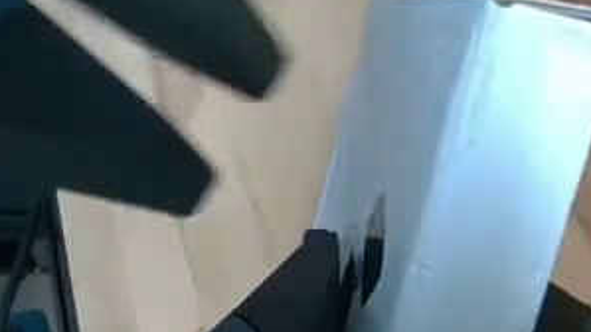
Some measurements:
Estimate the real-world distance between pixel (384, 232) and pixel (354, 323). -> That's roughly 0.014 meters.
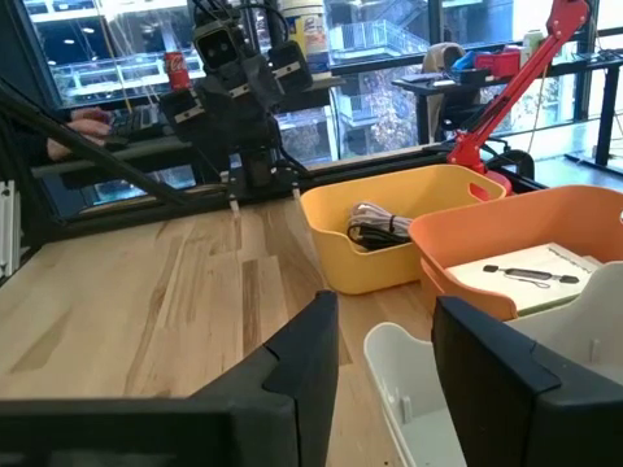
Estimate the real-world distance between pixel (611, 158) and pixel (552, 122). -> That's roughly 0.791 meters.
